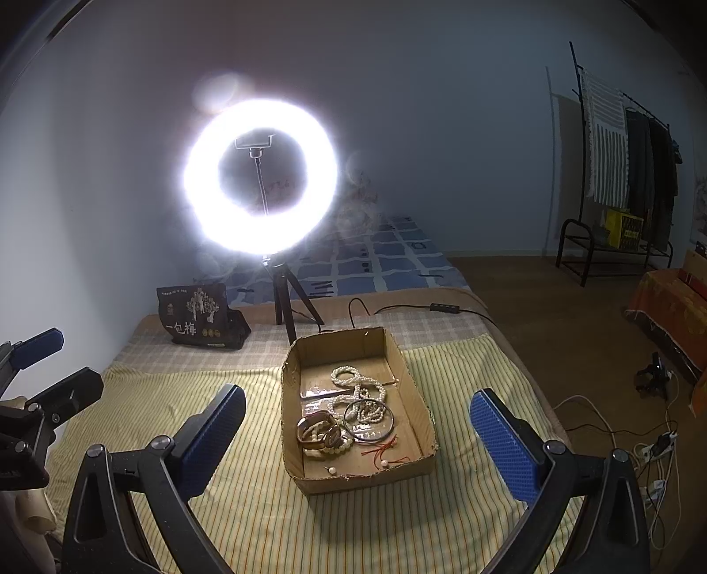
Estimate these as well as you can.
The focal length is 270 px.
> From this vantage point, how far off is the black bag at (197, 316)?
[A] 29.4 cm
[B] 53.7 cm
B
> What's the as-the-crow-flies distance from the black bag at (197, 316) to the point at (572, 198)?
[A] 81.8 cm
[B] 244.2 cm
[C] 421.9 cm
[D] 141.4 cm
B
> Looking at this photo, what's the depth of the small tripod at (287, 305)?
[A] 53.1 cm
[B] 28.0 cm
A
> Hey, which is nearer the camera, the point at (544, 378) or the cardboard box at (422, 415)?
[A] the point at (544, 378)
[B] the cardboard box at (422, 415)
B
